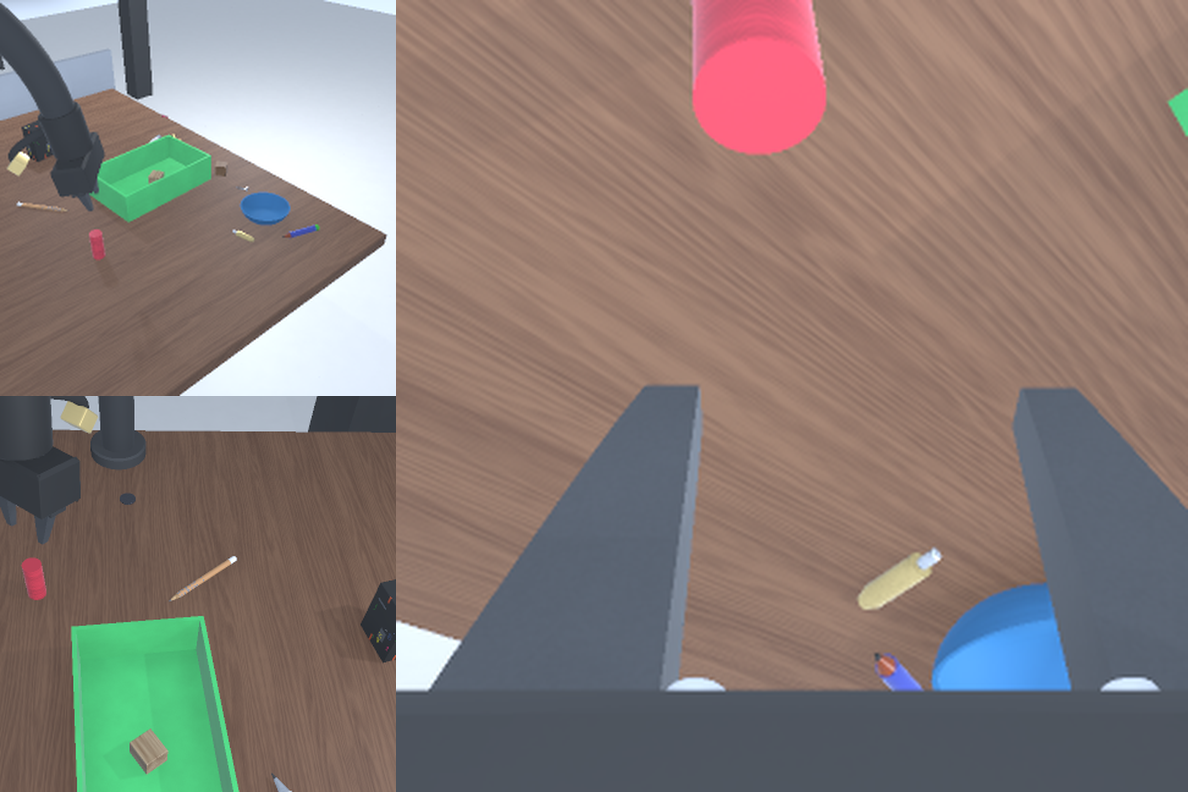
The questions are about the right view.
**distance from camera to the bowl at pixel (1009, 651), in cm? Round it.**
About 49 centimetres from the camera.

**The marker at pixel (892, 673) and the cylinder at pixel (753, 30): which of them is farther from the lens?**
My answer is the marker.

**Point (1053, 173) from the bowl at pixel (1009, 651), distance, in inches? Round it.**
12 inches or so.

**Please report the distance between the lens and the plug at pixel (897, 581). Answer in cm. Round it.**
Roughly 42 centimetres.

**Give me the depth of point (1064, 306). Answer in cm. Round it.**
Maybe 30 centimetres.

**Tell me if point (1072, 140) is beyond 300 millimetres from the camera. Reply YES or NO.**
NO

